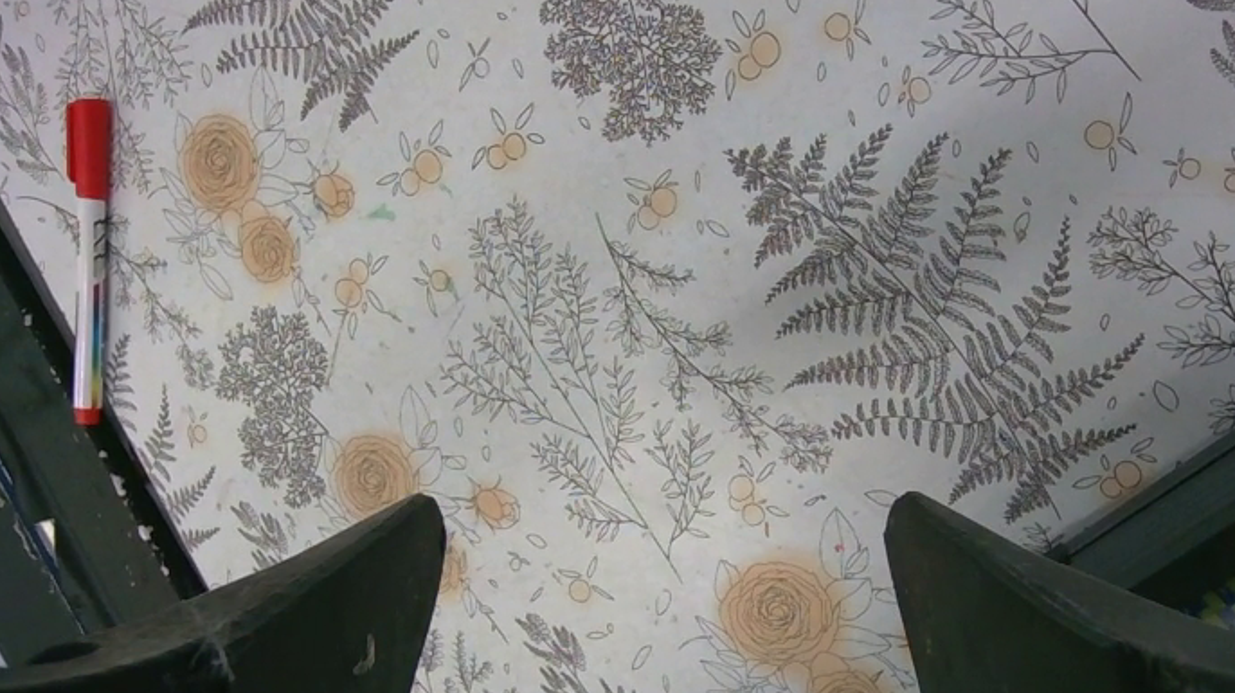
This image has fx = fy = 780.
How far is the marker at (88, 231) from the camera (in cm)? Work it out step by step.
Physical size ~ 14.0 cm
Edges: (88, 99), (88, 423)
Apparent size = 423 - 99 = 324 px
Distance = focal length * physical size / apparent size = 780 * 14.0 / 324 = 33.7 cm
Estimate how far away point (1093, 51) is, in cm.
23.4
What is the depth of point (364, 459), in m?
0.321
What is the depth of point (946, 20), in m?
0.243
